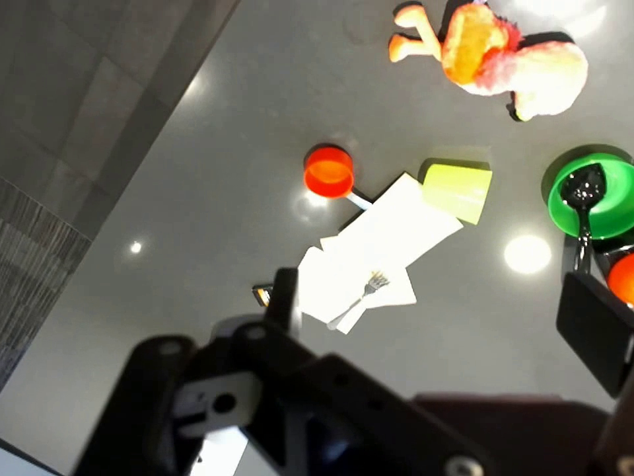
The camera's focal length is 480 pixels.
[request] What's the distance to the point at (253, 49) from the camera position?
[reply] 67.8 cm
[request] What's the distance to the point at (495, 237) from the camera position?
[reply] 74.1 cm
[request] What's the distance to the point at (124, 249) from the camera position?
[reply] 98.8 cm
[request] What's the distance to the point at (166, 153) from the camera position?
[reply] 82.2 cm
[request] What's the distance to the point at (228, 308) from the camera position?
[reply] 100.9 cm
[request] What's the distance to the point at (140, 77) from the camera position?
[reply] 178.2 cm
